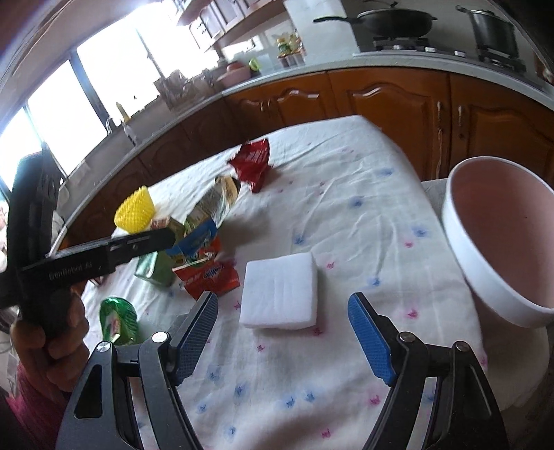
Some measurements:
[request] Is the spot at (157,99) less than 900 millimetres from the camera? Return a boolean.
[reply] False
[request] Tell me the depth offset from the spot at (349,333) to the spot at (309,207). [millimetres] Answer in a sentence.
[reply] The spot at (309,207) is farther by 102 millimetres.
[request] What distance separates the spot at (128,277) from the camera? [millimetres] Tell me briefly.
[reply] Roughly 287 millimetres.
